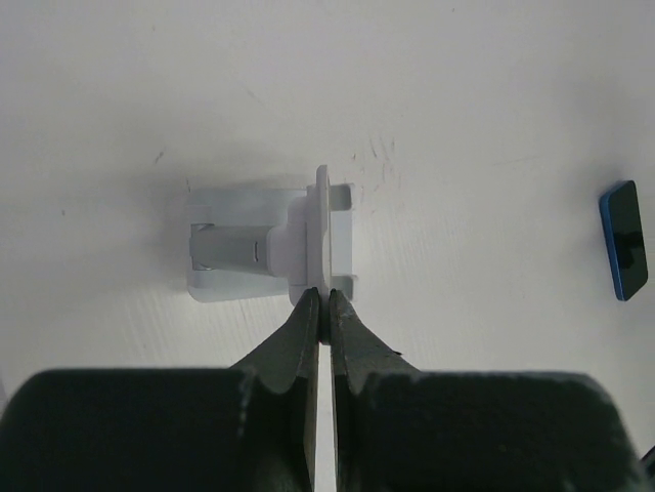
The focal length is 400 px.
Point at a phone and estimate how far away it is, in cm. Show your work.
Location: (623, 253)
Opposite edges: (615, 184), (631, 297)
Apparent span = √((631 − 615)² + (297 − 184)²) = 114 px
Physical span ≈ 14.9 cm
Depth = focal length × physical span / apparent span = 400 × 14.9 / 114 = 52.3 cm
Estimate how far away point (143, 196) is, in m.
0.240
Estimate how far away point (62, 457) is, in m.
0.030
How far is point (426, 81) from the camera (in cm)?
34.3
